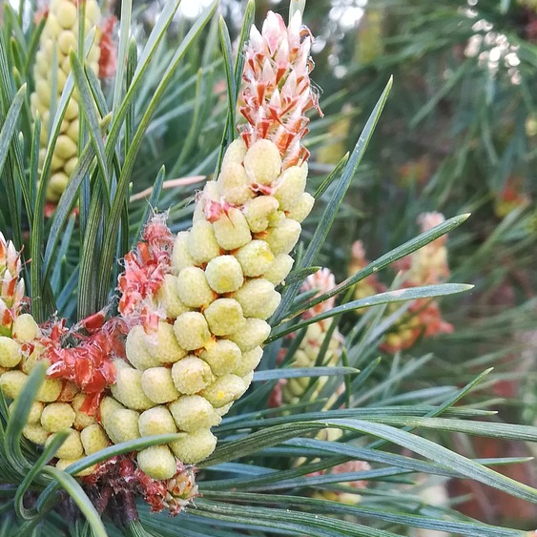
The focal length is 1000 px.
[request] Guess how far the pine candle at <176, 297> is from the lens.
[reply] Roughly 114 millimeters
